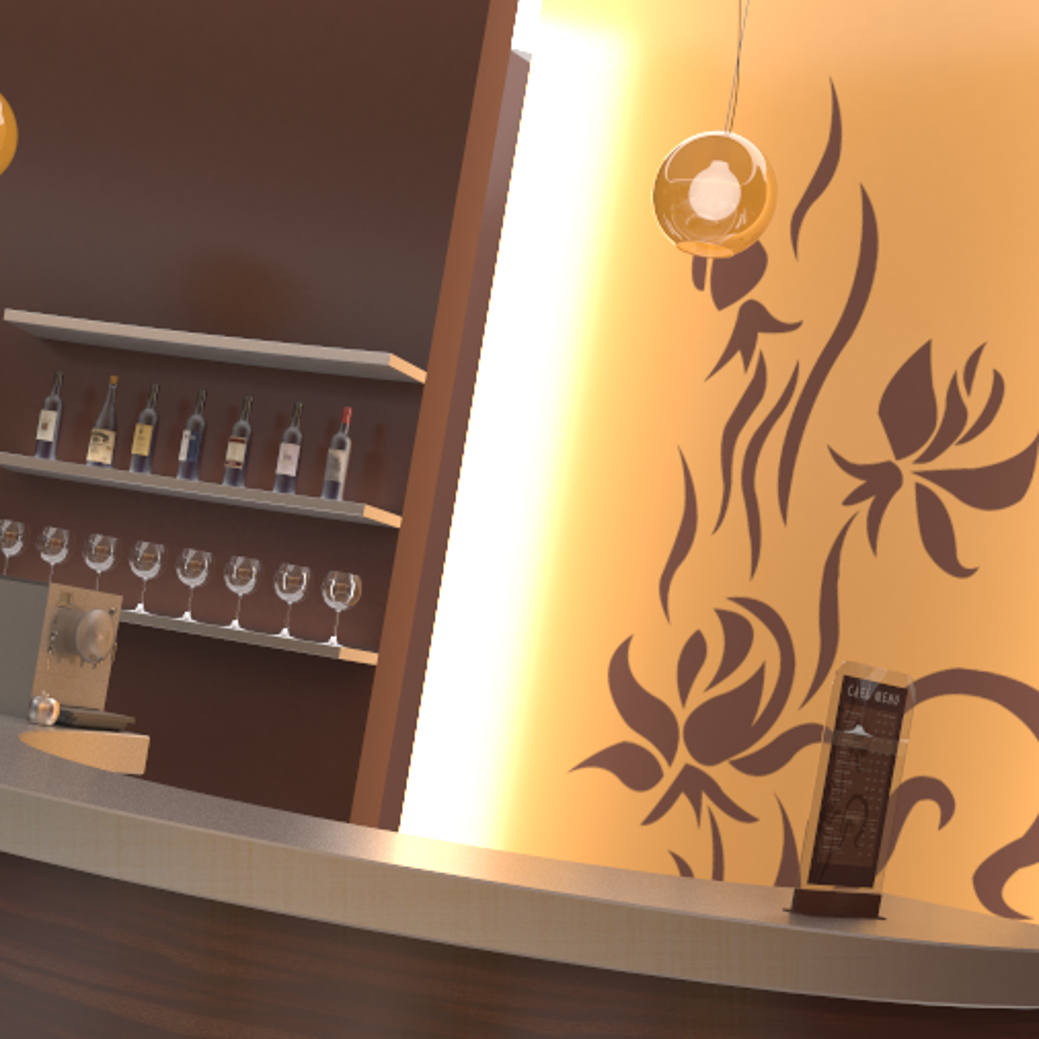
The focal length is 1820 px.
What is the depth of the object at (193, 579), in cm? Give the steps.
Endpoints: (201, 549), (181, 617)
Actual size ≈ 22.1 cm
Size in pixels = √((201 - 181)² + (617 - 549)²) = 71 px
Depth = focal length × actual size / size in pixels = 1820 × 22.1 / 71 = 566.5 cm
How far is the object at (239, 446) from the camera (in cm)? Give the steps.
Endpoints: (248, 394), (234, 487)
Actual size ≈ 28.9 cm
Size in pixels = √((248 - 234)² + (487 - 394)²) = 94 px
Depth = focal length × actual size / size in pixels = 1820 × 28.9 / 94 = 559.6 cm
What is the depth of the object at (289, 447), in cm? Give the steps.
Endpoints: (298, 401), (286, 494)
Actual size ≈ 28.6 cm
Size in pixels = √((298 - 286)² + (494 - 401)²) = 94 px
Depth = focal length × actual size / size in pixels = 1820 × 28.6 / 94 = 553.7 cm
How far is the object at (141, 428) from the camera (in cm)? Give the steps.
Endpoints: (152, 386), (139, 473)
Actual size ≈ 27.7 cm
Size in pixels = √((152 - 139)² + (473 - 386)²) = 88 px
Depth = focal length × actual size / size in pixels = 1820 × 27.7 / 88 = 572.9 cm
